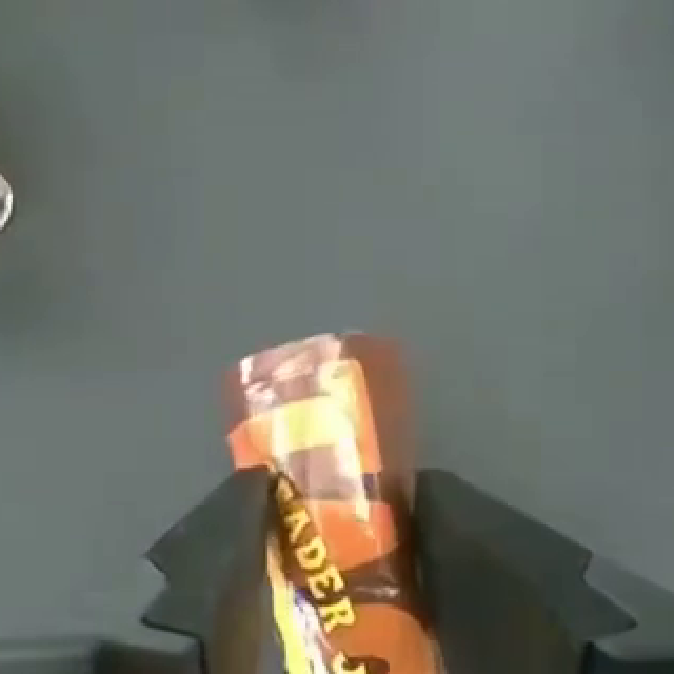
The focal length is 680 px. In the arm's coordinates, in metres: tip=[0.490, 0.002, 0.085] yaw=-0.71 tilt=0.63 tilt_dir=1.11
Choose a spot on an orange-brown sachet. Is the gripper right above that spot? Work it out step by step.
Orange-brown sachet: at (316, 390)
Going straight down, the gripper lands at: (341, 496)
Error right in the image: about -0.002 m
Error up in the image: about 0.015 m
Image right, in the arm's axes = (cos(yaw), sin(yaw)) = (cos(-0.71), sin(-0.71)) = (0.758, -0.652)
Image up, in the arm's axes = (-sin(yaw), cos(yaw)) = (0.652, 0.758)
Move = error right * image right + error up * image up = -0.002 * (0.758, -0.652) + 0.015 * (0.652, 0.758) = (0.008, 0.013) m
Goal = tip + move = (0.490, 0.002) + (0.008, 0.013) = (0.498, 0.015) m
Length of the move = sqrt(0.008^2 + 0.013^2) = 0.015 m
Lined up (within 0.02 m)? 0.015 < 0.02, so yes
